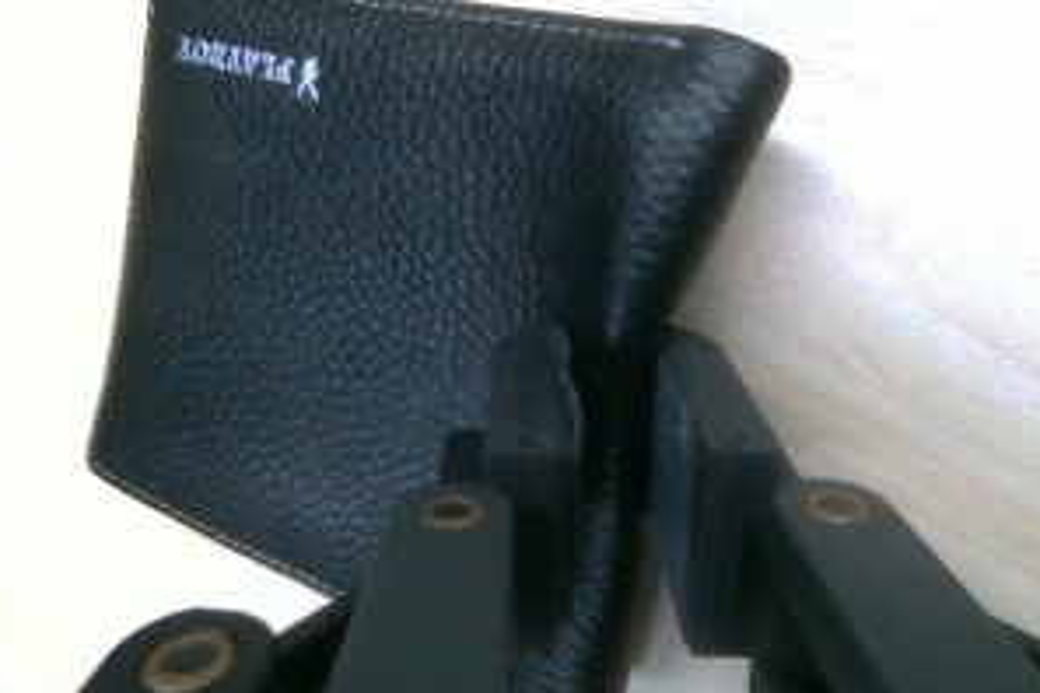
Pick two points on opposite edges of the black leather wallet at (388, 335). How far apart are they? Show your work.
True span ~ 8.5 cm
Edge pixels: (321, 585), (477, 7)
Apparent span = sqrt((477 - 321)**2 + (585 - 7)**2) = 599 px
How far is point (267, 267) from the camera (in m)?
0.115
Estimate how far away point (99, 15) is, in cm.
16.6
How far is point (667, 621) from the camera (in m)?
0.113
